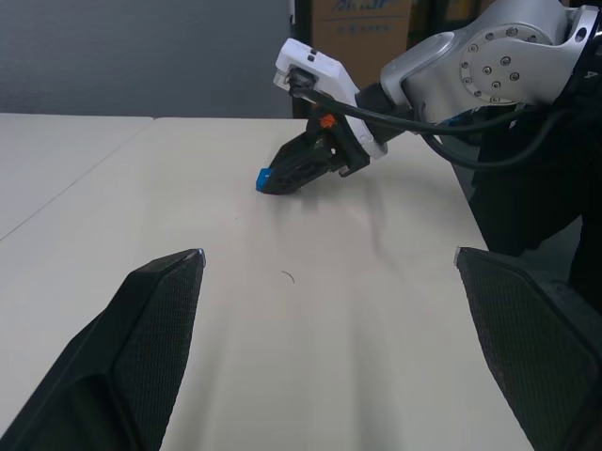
Distance from camera to point x=345, y=261: does it exceed 9 inches? -> yes
Distance from camera to point x=329, y=428: does it exceed 3 inches? -> yes
Distance from camera to point x=386, y=236: does it exceed 20 inches? -> no
Distance from camera to point x=356, y=361: does it exceed 14 inches? -> no
Distance from camera to point x=168, y=323: does it exceed 5.7 inches? -> no
